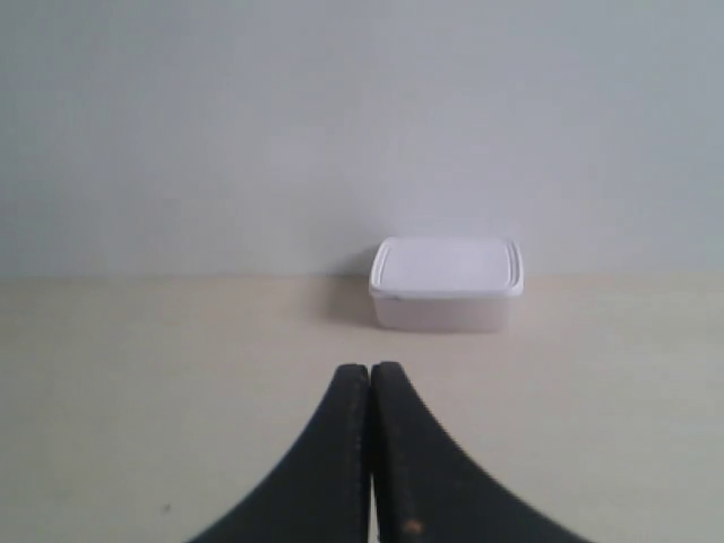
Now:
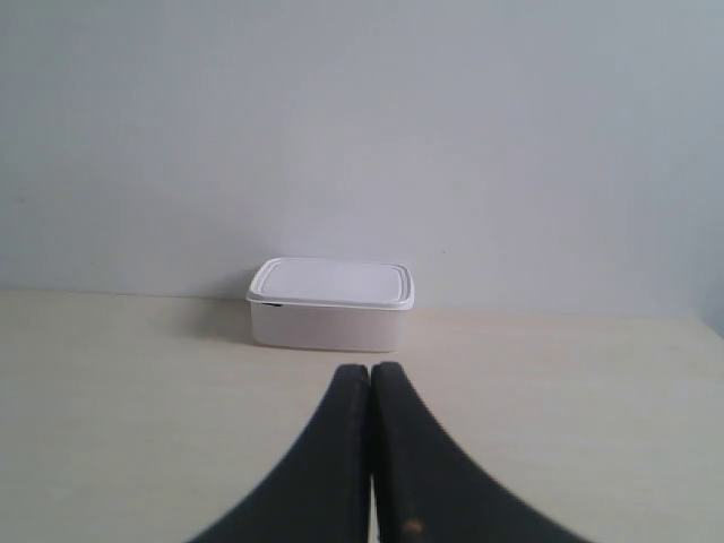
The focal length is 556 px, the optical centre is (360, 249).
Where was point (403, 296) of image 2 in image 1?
[512, 281]
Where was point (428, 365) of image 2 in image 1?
[539, 344]
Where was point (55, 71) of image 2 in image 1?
[182, 97]
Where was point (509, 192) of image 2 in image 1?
[619, 164]
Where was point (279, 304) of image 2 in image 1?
[398, 298]
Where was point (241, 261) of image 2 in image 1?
[359, 244]
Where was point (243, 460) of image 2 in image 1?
hidden
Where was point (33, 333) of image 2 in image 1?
[200, 322]
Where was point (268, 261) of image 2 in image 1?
[383, 243]
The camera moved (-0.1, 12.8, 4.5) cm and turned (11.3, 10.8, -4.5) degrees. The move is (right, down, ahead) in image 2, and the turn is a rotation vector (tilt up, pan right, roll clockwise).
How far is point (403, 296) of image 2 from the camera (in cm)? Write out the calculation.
Match in image 1: (512, 281)
Lens distortion: small
With the camera's turn undone = (512, 281) rotated by (-11.3, -10.8, 4.5) degrees = (399, 399)
Disparity in y = 399 - 296 = 103 px
Pixels from centre = 399 - 249 = 150 px
Depth = (focal length * move down - pixels from centre * move ahead) / disparity = (556 * 12.8 - 150 * 4.5) / 103 = (7116.8 - 675) / 103 = 6441.8 / 103 = 62.5 cm
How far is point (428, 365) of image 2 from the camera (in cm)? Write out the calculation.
Match in image 1: (539, 344)
Lens distortion: small
With the camera's turn undone = (539, 344) rotated by (-11.3, -10.8, 4.5) degrees = (423, 466)
Disparity in y = 466 - 365 = 101 px
Pixels from centre = 466 - 249 = 217 px
Depth = (focal length * move down - pixels from centre * move ahead) / disparity = (556 * 12.8 - 217 * 4.5) / 101 = (7116.8 - 976.5) / 101 = 6140.3 / 101 = 60.8 cm
